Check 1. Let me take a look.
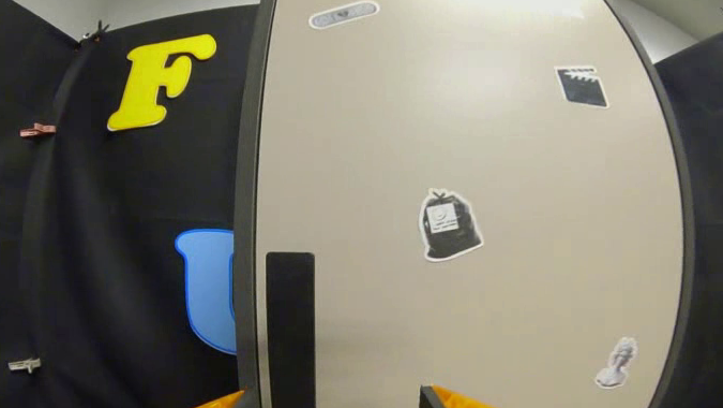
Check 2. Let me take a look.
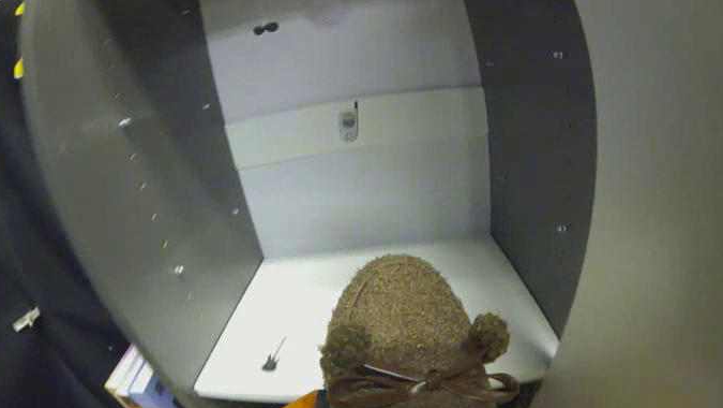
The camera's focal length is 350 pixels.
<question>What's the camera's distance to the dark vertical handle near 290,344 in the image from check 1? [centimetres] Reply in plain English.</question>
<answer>Looks like 22.9 centimeters.</answer>
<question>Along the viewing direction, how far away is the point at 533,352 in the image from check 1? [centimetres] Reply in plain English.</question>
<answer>Around 21.7 centimeters.</answer>
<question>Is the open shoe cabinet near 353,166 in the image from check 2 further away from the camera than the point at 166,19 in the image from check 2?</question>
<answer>yep</answer>
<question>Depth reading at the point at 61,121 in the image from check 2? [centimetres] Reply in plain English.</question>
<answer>16.3 centimeters from the camera.</answer>
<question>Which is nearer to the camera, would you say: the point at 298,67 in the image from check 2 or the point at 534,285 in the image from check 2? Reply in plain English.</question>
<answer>Should be the point at 534,285 in the image from check 2.</answer>
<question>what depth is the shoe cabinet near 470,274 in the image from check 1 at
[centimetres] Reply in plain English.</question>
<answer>It's roughly 23.2 centimeters from the lens.</answer>
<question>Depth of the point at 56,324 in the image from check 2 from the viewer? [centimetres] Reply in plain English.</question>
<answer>Approximately 60.3 centimeters.</answer>
